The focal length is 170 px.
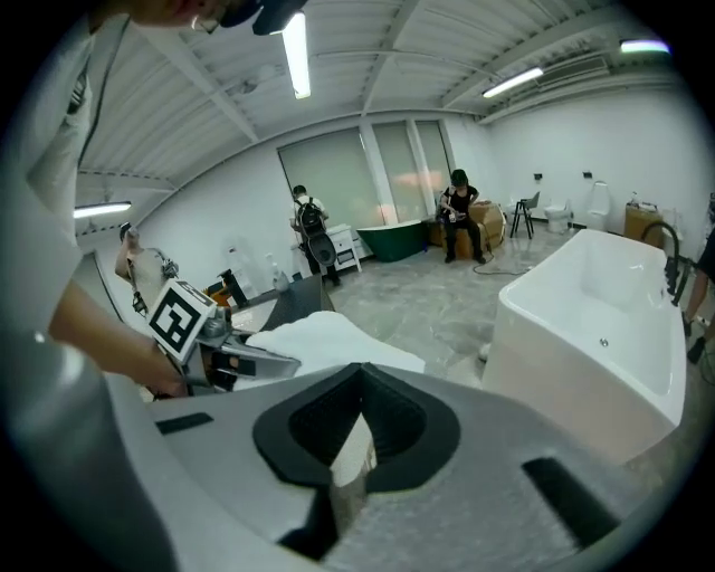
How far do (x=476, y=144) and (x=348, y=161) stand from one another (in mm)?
3017

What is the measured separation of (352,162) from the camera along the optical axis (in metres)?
2.809

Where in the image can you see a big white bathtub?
(603,334)

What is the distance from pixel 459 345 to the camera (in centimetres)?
101.4

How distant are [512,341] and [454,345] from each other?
60.2 centimetres

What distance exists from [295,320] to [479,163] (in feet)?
15.511

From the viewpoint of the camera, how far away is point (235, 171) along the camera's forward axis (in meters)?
2.347

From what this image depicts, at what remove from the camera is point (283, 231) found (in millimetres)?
2899

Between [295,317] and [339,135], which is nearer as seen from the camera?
[295,317]

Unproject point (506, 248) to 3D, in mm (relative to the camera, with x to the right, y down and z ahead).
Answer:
(2176, -465, 2028)

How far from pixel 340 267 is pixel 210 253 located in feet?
8.669

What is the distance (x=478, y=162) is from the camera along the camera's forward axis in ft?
9.560

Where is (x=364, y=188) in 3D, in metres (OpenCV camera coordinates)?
(0.082, -1.764, 3.014)

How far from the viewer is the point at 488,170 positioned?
298.9cm

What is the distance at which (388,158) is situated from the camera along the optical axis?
112.80 inches

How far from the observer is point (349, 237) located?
8.716 feet

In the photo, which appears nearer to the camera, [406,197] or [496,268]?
[496,268]

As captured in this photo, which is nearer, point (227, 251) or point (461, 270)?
point (461, 270)
